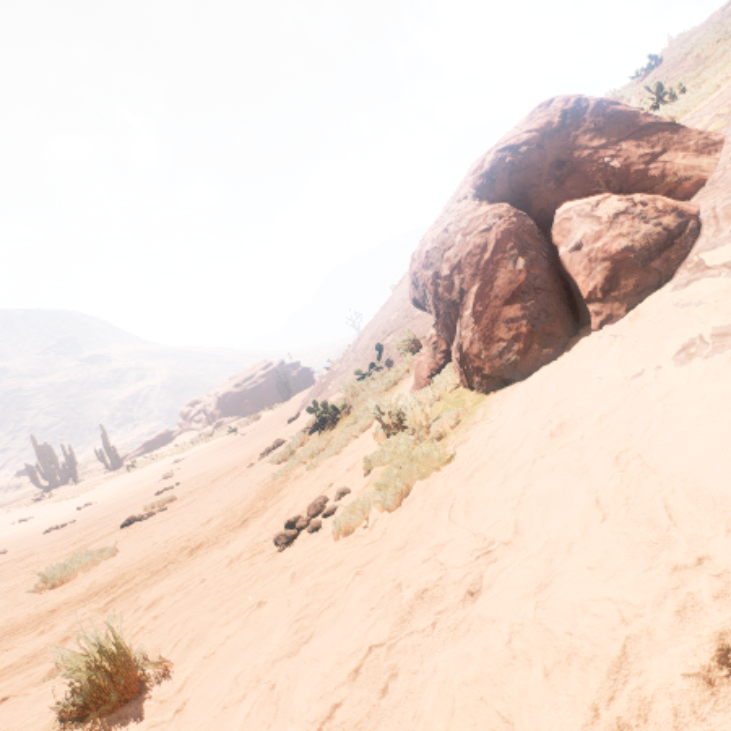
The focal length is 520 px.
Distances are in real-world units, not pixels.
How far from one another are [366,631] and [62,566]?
6.64 meters

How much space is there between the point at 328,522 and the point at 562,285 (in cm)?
307

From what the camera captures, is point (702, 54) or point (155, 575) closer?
point (155, 575)

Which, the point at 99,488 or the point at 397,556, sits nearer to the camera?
the point at 397,556

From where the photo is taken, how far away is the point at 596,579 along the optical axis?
1919mm

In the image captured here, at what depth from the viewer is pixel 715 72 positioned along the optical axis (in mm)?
8330

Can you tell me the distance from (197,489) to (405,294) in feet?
20.9

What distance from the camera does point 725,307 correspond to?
3.16m

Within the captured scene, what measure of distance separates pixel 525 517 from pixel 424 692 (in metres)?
1.03

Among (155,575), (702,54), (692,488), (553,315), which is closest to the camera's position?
(692,488)

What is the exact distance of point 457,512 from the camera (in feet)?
10.3

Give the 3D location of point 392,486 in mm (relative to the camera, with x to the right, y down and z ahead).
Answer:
(234, 937, 4055)

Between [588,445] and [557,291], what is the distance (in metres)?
2.33

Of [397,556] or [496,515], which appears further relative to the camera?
[397,556]

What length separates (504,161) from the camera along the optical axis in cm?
564

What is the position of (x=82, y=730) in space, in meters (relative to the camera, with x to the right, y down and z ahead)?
(-1.46, 1.91, 2.96)

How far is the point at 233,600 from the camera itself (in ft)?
12.8

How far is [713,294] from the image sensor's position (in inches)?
132

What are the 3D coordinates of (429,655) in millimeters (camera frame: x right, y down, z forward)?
(271, 1166, 2099)

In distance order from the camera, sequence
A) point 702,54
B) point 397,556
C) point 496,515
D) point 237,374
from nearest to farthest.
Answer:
point 496,515, point 397,556, point 702,54, point 237,374

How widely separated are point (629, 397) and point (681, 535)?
1.33 m

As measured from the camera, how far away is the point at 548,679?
5.35ft

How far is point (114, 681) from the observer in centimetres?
315
